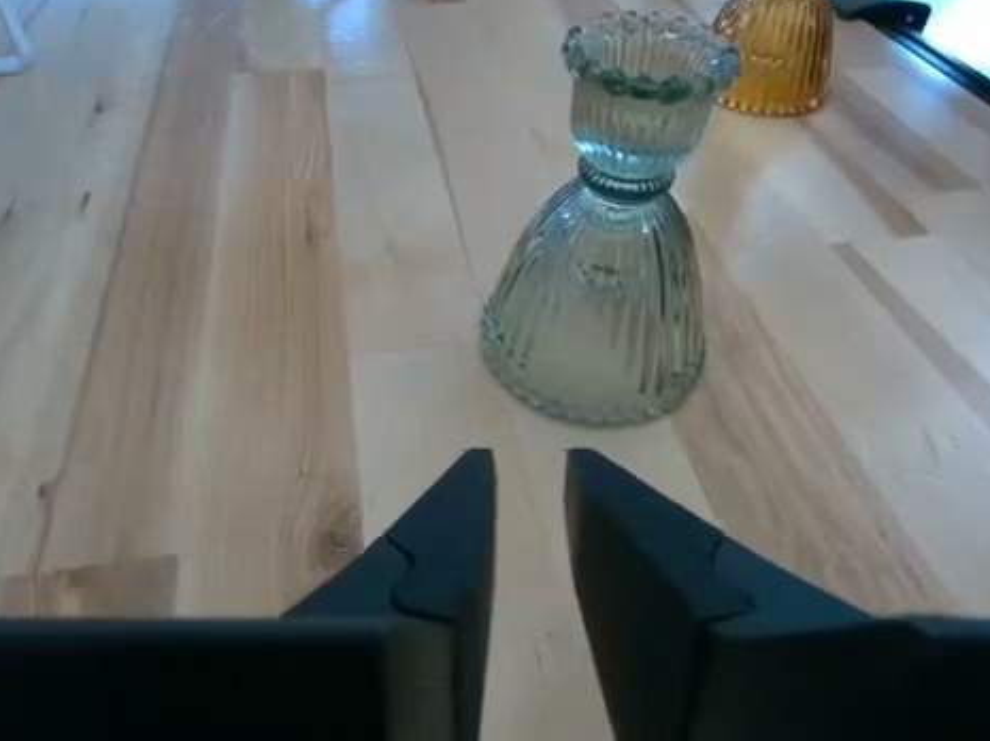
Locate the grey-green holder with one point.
605,294
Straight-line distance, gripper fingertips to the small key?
not found
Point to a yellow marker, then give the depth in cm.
yellow marker not found
